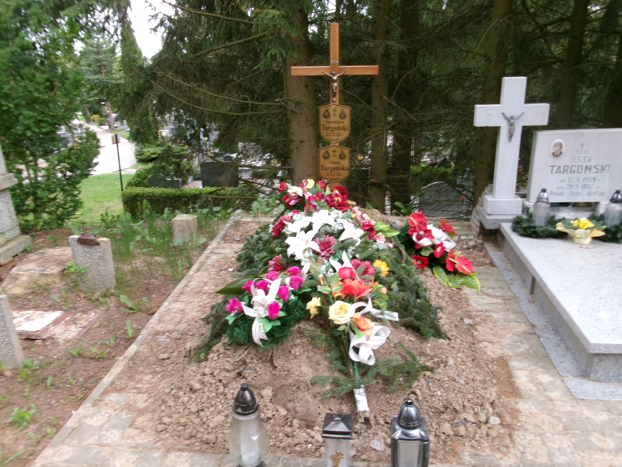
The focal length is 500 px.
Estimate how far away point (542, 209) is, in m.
3.31
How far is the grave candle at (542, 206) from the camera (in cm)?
336.7
